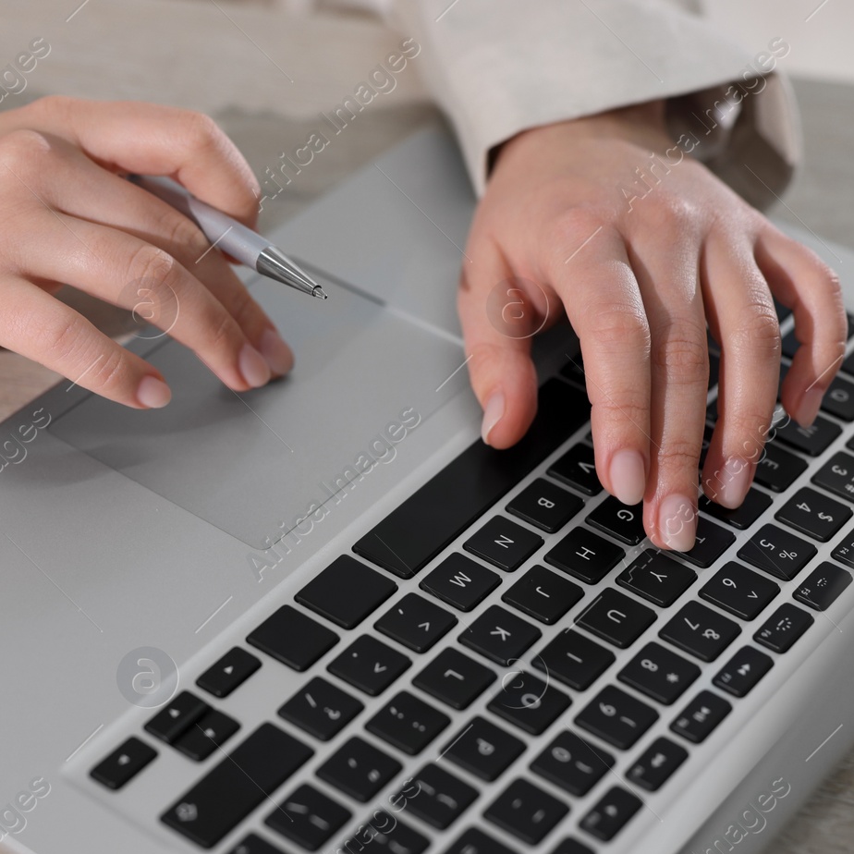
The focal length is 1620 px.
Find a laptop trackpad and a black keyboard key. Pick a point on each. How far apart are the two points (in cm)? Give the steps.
Laptop trackpad: pixel (281, 417), depth ≈ 46.8 cm
Black keyboard key: pixel (469, 487), depth ≈ 44.1 cm
Gap across the image ≈ 5.6 cm
Depth gap = 46.8 - 44.1 = 2.7 cm
Straight-line distance = sqrt(gap across the image^2 + depth gap^2) = sqrt(5.6^2 + 2.7^2) = 6.2 cm
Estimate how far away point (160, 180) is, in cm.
50.5
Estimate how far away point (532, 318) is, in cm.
49.6
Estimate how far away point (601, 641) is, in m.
0.403
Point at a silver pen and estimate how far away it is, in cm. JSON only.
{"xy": [233, 236], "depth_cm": 48.7}
